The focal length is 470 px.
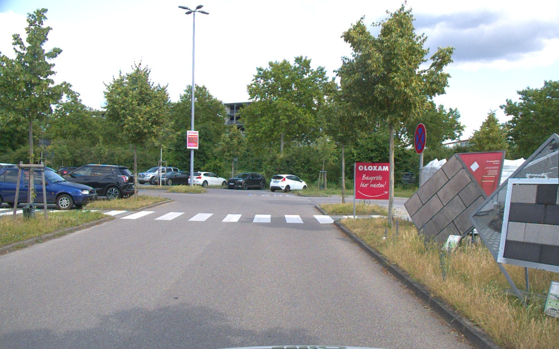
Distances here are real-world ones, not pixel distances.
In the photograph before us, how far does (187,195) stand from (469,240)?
70.7 ft

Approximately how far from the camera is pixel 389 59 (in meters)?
10.9

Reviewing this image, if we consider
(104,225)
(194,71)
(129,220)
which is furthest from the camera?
(194,71)

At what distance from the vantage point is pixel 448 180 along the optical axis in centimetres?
791

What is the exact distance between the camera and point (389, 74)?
11.0 meters

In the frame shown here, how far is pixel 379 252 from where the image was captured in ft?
27.8

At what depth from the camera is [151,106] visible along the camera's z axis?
20.1 metres

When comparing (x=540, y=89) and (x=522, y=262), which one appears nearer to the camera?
(x=522, y=262)

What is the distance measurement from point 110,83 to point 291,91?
3910 centimetres

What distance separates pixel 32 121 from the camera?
36.0ft

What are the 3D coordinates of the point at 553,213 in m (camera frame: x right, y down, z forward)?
(2.76, 0.41, 4.83)

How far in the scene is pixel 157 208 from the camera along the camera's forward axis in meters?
17.7

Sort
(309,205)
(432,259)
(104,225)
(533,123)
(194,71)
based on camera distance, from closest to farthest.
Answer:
(432,259), (104,225), (309,205), (194,71), (533,123)

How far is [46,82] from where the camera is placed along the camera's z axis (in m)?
10.4

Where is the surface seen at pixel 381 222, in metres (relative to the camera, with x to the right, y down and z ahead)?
(2.56, 1.28, 12.35)

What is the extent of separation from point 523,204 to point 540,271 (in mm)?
1120

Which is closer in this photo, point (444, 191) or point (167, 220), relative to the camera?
point (444, 191)

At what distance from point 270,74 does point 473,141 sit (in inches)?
1296

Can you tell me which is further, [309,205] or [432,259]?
[309,205]

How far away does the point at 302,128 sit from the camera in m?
57.6

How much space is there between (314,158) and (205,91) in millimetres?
26757

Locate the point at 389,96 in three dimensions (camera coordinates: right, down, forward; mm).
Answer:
(2397, -1622, 10635)

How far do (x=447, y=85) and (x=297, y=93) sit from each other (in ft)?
152
